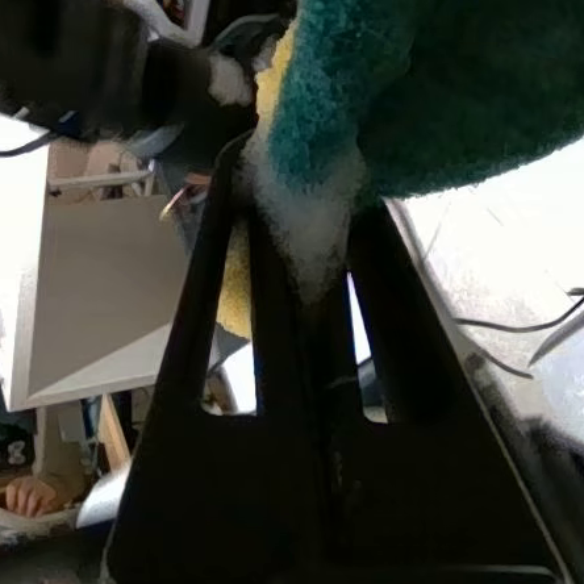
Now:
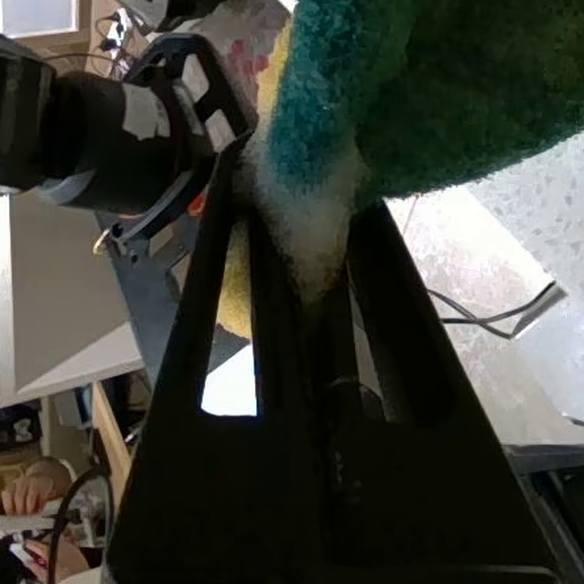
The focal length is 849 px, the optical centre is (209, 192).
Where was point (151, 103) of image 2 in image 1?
[236, 72]
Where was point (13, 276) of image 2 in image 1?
[39, 279]
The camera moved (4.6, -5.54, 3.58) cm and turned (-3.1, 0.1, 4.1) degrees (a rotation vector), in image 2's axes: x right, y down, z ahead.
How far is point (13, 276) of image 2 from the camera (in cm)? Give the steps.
Same point in image 1: (39, 279)
Lens distortion: small
With the camera's turn undone = (39, 279) rotated by (3.1, -0.1, -4.1) degrees = (43, 245)
Parallax in y = 245 − 276 = -31 px
Pixels from centre = 245 − 192 = 53 px
Depth = (focal length × move down − pixels from centre × move ahead) ÷ parallax = (849 × (-5.54) − 53 × 3.58) ÷ (-31) = (-4703.46 − 189.74) ÷ (-31) = -4893.2 ÷ (-31) = 157.8 cm
